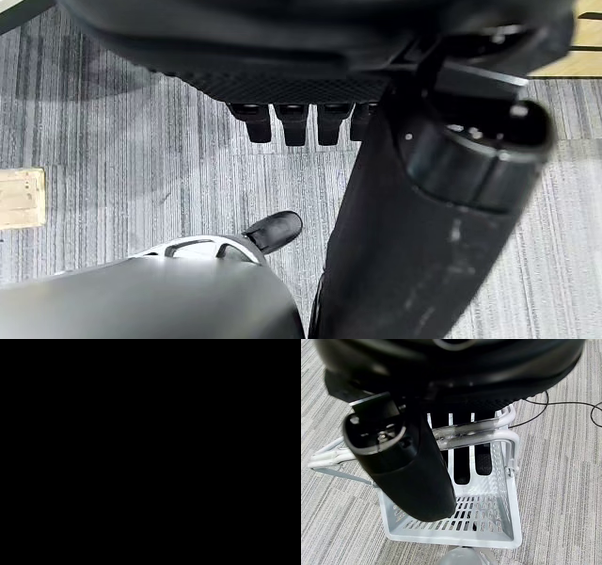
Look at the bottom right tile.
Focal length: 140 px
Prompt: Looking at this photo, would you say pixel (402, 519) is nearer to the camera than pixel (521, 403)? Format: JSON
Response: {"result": true}

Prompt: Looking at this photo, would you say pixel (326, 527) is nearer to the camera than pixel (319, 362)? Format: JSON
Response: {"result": true}

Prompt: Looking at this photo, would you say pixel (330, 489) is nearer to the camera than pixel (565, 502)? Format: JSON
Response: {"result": false}

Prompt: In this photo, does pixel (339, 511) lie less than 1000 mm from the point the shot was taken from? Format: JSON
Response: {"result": true}

